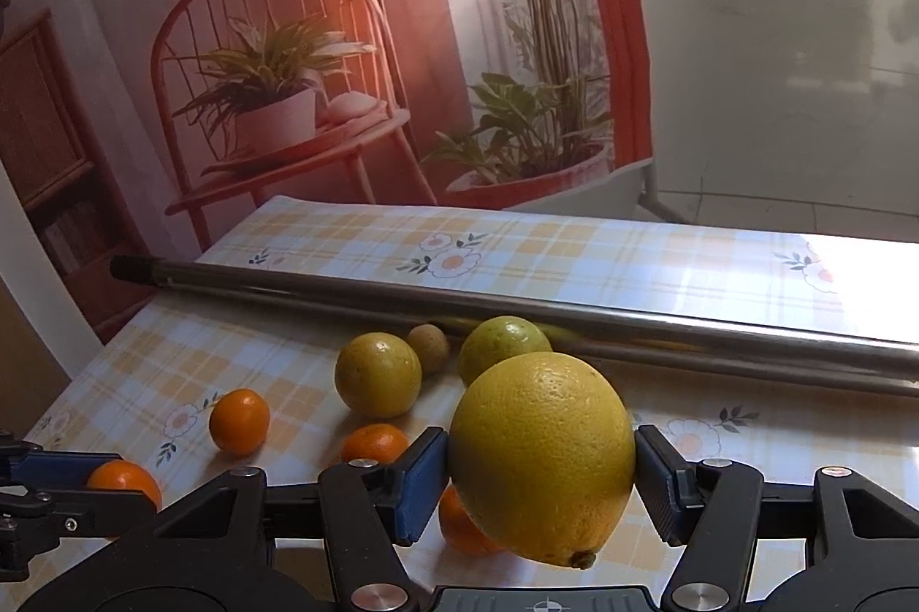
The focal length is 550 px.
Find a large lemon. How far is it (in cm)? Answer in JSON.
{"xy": [539, 437], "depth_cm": 11.6}
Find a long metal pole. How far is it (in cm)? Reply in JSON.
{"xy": [783, 354], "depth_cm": 24.8}
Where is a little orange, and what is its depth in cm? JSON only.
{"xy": [239, 420], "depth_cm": 26.7}
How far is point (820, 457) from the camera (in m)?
0.222
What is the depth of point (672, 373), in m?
0.280
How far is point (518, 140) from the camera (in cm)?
99.8
